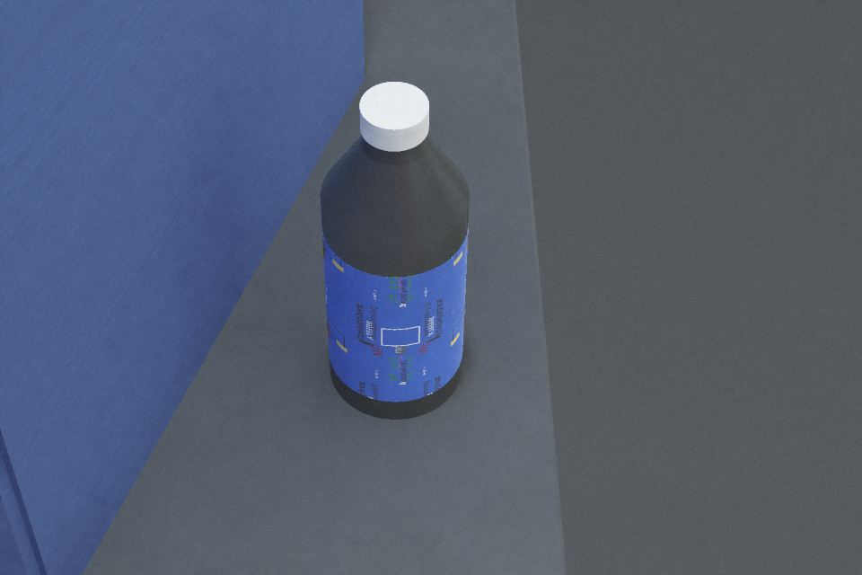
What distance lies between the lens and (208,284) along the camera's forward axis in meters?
0.82

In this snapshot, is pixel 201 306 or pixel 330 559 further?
pixel 201 306

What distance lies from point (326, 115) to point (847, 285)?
45.77 inches

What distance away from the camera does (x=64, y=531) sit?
28.53 inches

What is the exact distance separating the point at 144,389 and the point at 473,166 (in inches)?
10.13

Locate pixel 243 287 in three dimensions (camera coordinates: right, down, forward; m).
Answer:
(-0.100, 0.000, 0.871)

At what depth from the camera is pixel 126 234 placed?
0.70 metres

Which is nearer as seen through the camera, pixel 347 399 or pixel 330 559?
pixel 330 559

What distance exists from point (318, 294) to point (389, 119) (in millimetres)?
195

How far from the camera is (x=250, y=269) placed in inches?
34.37

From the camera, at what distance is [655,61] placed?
2200 millimetres

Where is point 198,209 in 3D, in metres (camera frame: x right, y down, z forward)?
(-0.110, -0.037, 0.777)

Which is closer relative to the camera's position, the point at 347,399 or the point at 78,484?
the point at 78,484

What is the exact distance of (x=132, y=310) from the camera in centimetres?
73.1

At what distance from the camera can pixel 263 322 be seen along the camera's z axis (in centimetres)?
85.9

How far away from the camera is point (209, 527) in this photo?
30.56 inches

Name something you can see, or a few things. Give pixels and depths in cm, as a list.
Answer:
- bottle (395,260): 72.7 cm

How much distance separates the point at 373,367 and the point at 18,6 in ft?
0.95
